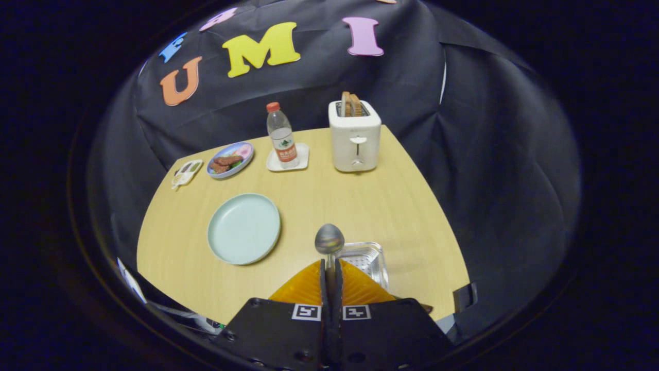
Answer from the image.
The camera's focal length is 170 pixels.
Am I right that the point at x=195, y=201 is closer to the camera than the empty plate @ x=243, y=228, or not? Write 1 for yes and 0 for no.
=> 0
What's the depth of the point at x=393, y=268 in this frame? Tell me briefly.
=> The depth is 27.7 centimeters.
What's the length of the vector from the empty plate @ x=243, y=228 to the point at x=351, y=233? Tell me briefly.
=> 26.0 centimeters or so.
